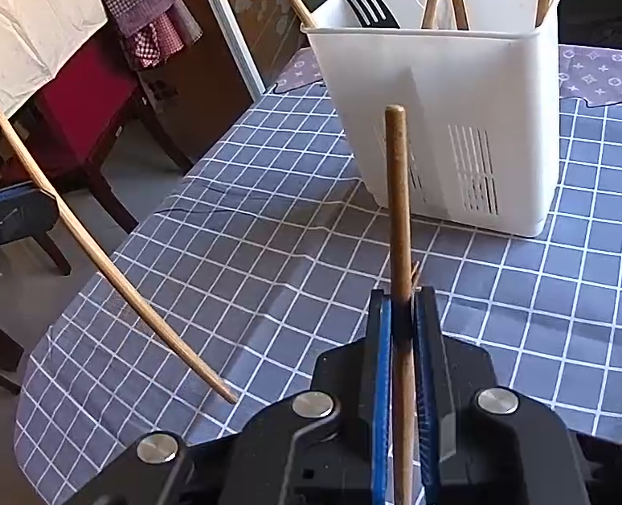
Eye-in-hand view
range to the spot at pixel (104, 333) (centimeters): 40
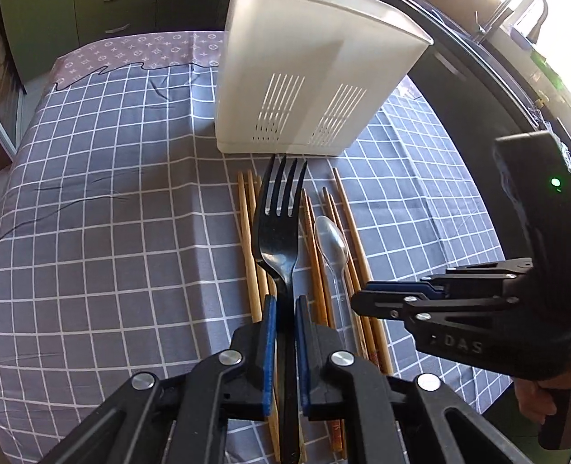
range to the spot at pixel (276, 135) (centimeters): 23
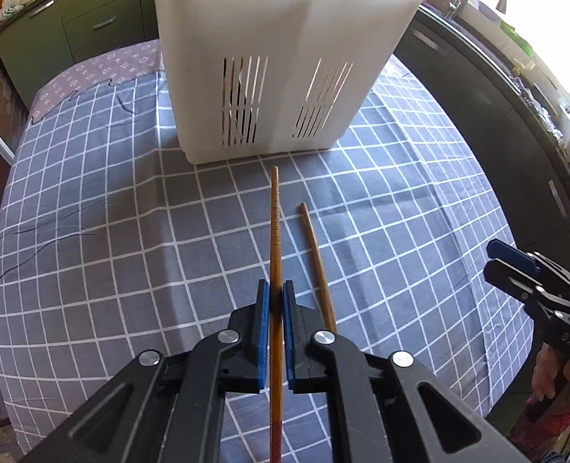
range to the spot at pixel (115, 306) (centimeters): 14
